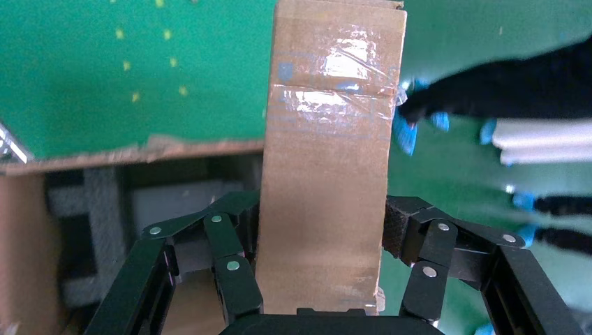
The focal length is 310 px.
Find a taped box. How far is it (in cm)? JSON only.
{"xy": [328, 154], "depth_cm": 12.2}
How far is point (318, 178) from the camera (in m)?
0.123
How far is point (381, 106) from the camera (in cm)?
12.1
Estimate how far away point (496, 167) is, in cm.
171.4
